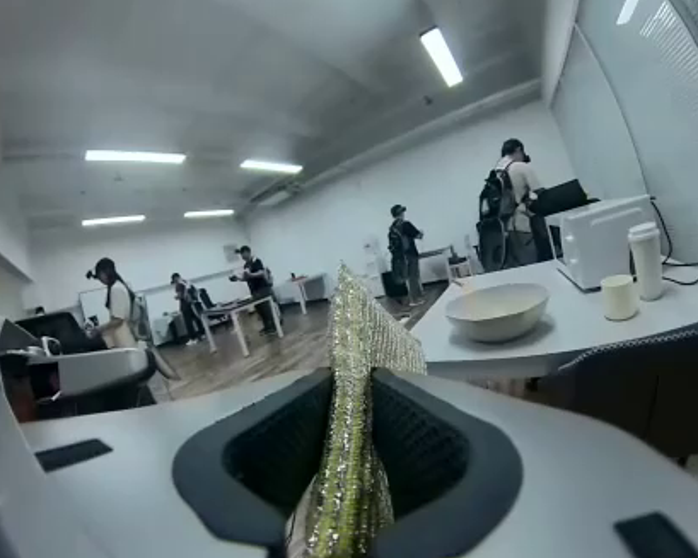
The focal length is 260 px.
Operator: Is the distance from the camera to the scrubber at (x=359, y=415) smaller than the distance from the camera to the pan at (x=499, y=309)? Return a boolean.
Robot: True
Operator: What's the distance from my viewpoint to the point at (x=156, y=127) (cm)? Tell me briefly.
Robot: In this image, the depth of the point at (x=156, y=127) is roughly 286.5 centimeters.
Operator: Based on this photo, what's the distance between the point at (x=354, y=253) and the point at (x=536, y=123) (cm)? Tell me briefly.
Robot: The Euclidean distance from the point at (x=354, y=253) to the point at (x=536, y=123) measures 419.1 centimeters.
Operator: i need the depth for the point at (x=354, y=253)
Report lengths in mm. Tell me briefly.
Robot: The camera is separated from the point at (x=354, y=253) by 5431 millimeters.
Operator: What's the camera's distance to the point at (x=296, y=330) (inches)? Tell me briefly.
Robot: The estimated depth of the point at (x=296, y=330) from the camera is 170.0 inches.
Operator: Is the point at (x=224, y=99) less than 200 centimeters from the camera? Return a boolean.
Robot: False
